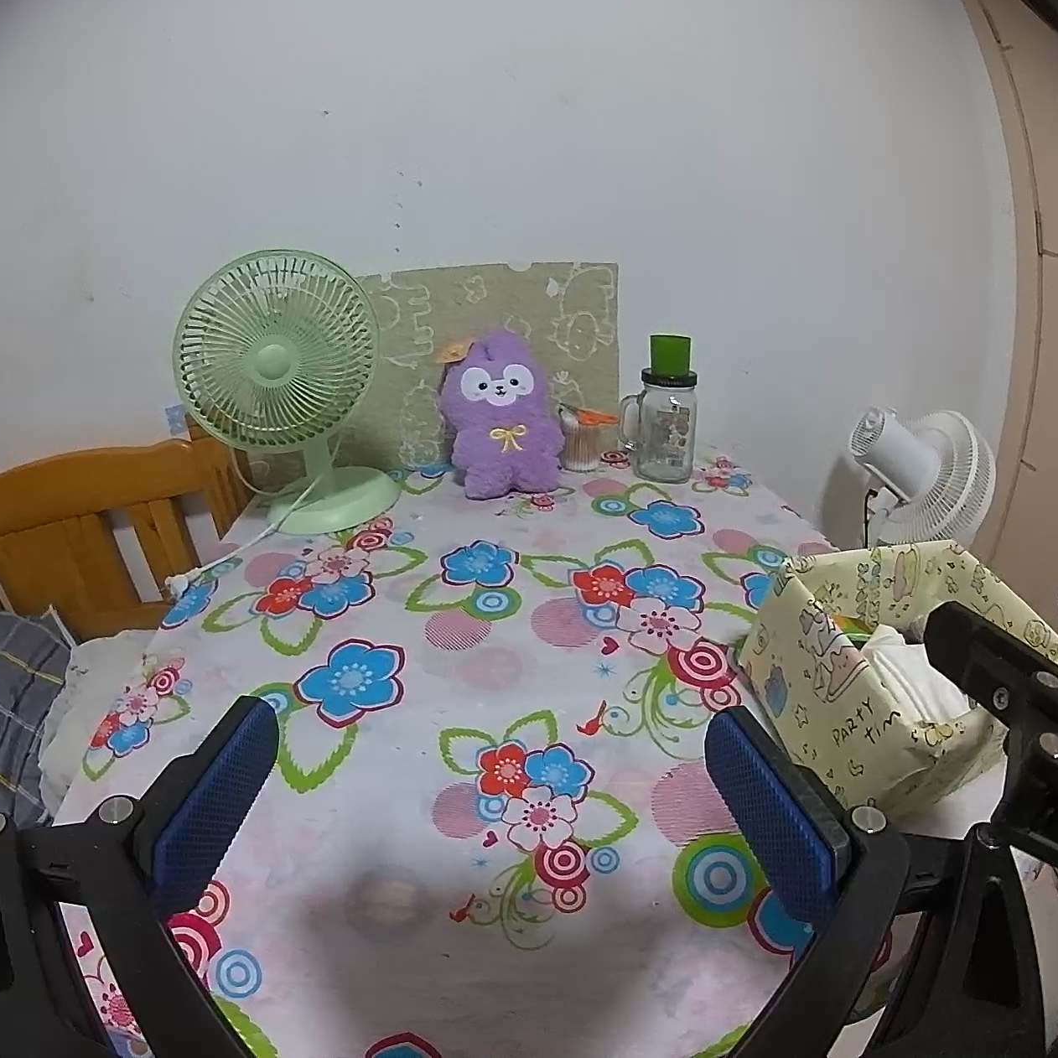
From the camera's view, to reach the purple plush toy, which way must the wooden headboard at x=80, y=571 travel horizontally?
Right.
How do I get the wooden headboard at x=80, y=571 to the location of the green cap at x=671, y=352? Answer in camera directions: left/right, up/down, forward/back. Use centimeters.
Right by 97.4 centimetres; up by 27.8 centimetres; back by 15.8 centimetres.
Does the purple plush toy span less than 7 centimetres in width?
No.
